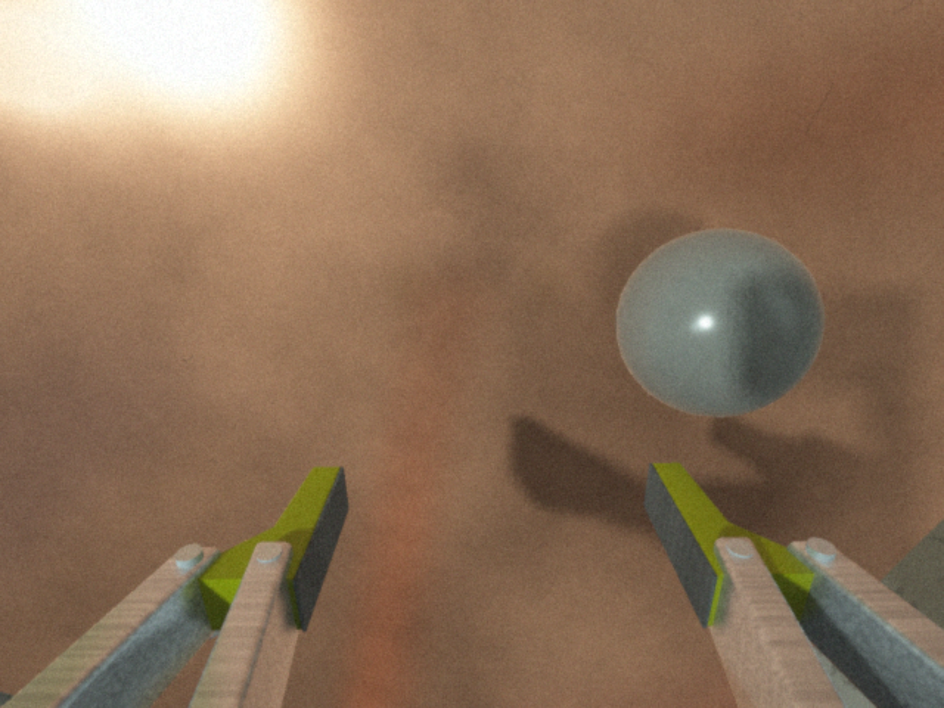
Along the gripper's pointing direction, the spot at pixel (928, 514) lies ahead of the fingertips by 4.1 inches.
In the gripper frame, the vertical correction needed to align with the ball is 1.2 inches up.
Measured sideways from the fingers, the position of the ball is 2.7 inches right.
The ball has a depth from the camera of 5.9 inches.
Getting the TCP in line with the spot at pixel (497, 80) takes 0.1 inches right and 4.0 inches up.
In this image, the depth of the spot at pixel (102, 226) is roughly 7.8 inches.
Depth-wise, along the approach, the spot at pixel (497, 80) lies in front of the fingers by 3.9 inches.
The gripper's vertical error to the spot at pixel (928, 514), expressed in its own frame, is 3.6 inches down.
